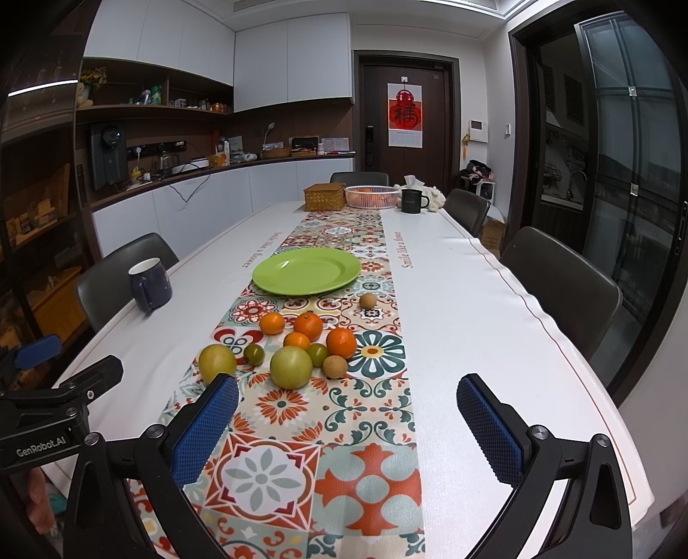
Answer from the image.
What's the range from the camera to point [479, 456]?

~200 mm.

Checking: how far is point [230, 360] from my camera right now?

~282 mm.

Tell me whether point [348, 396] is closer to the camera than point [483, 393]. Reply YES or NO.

NO.

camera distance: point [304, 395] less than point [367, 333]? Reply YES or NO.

YES.

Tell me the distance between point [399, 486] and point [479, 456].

~85 mm.

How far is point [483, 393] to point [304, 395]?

~231 mm.

